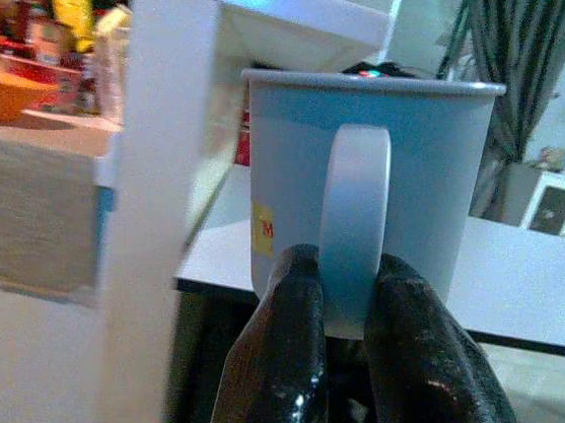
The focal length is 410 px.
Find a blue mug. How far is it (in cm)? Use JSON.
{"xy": [368, 193], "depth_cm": 8.2}
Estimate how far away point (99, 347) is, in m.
0.558
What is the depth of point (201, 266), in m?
0.414
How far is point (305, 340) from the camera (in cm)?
6.3
